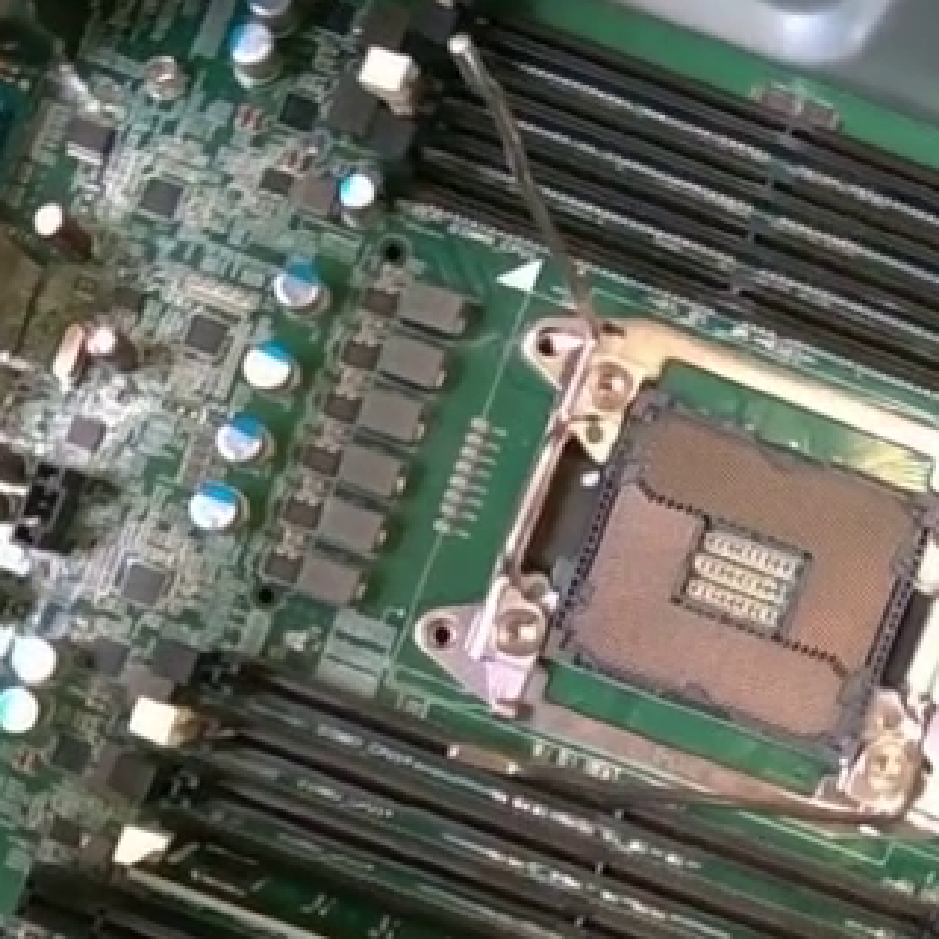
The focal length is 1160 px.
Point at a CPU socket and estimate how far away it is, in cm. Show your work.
Pixel: (740, 560)
Opposite edges: (594, 522), (896, 631)
Size in pixels = √((896 − 594)² + (631 − 522)²) = 321 px
True size ≈ 5.8 cm
Depth = focal length × true size / size in pixels = 1160 × 5.8 / 321 = 21.0 cm
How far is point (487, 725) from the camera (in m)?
0.211
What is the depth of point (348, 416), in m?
0.209
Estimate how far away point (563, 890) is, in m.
0.210
